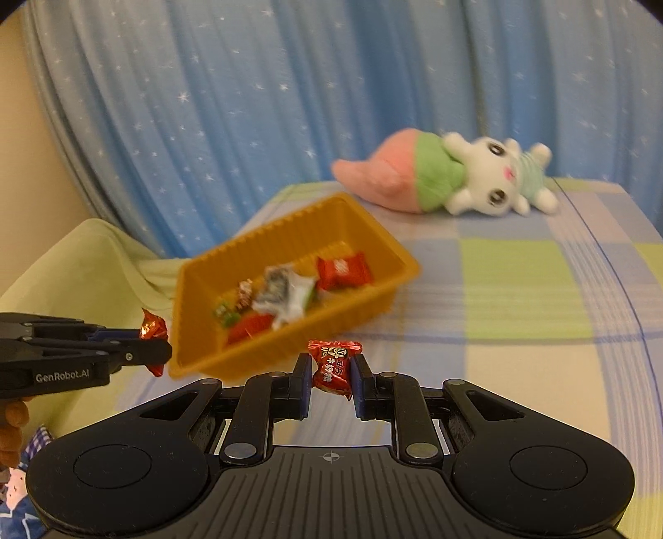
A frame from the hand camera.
Along the camera's viewing axis, pixel (296, 137) is 68.8 centimeters out.
Pixel (414, 87) is at a depth of 59.3 centimeters.
The distance from the camera to pixel (257, 406) comes out to 7.5 centimeters.
The distance between the lens and pixel (498, 221) is 41.9 centimeters.
From the viewpoint, pixel (100, 194) is farther than pixel (229, 257) by approximately 56.7 centimeters.
